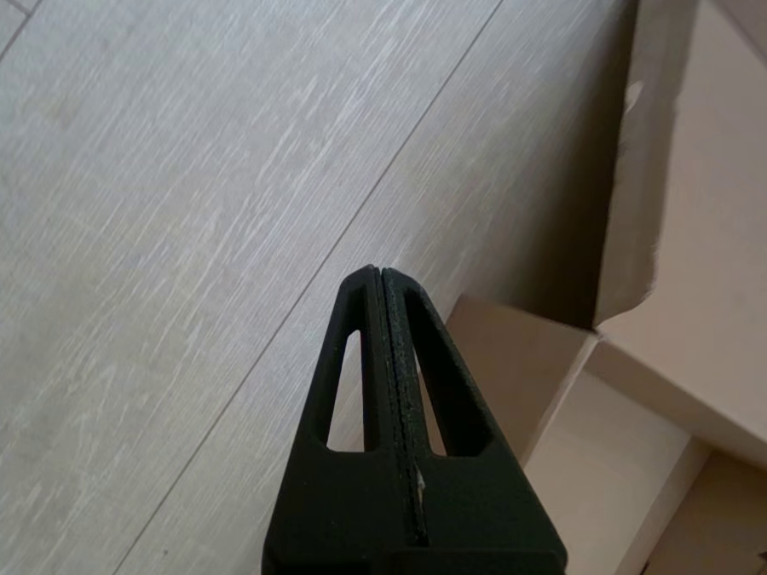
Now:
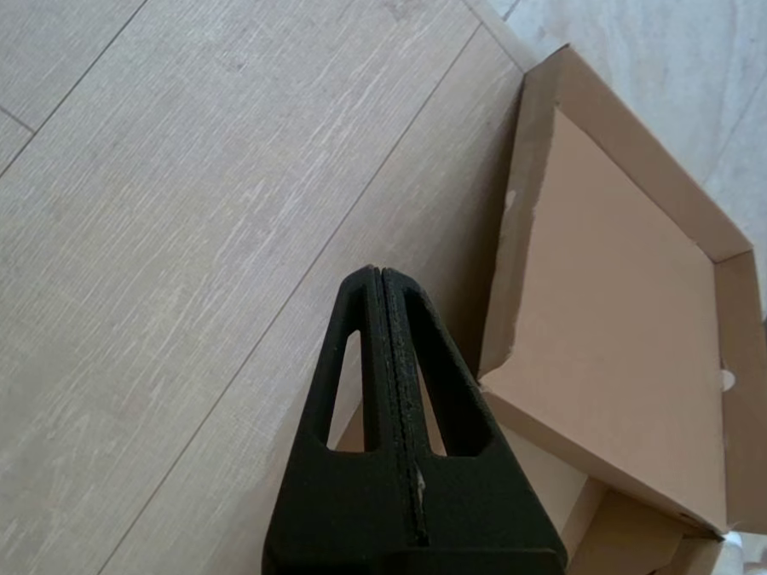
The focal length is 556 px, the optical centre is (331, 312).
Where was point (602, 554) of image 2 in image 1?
[706, 524]
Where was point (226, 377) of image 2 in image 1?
[274, 321]
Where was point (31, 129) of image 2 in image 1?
[25, 10]
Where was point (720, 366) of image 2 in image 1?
out of view
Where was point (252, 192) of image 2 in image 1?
[303, 92]
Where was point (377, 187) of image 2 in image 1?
[457, 86]
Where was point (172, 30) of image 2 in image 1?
out of view
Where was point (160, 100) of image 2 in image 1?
out of view
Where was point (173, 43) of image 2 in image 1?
out of view
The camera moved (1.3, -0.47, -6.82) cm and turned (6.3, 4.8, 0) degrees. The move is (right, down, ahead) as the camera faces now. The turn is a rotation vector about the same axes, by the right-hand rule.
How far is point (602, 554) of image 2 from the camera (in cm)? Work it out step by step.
Match in image 1: (706, 524)
Lens distortion: small
With the camera's turn undone = (706, 524) rotated by (-6.3, -4.8, 0) degrees = (658, 584)
Disparity in x = 658 − 602 = 56 px
Pixels from centre = 658 − 331 = 327 px
Depth = (focal length × move right − pixels from centre × move ahead) / disparity = (556 × 1.3 − 327 × (-6.82)) / 56 = (722.8 − (-2230.14)) / 56 = 2952.94 / 56 = 52.7 cm
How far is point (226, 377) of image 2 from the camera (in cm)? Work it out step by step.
Match in image 1: (274, 321)
Lens distortion: small
With the camera's turn undone = (274, 321) rotated by (-6.3, -4.8, 0) degrees = (226, 383)
Disparity in y = 383 − 377 = 6 px, too small to triangulate
Estimated depth ≈ 39.6 cm
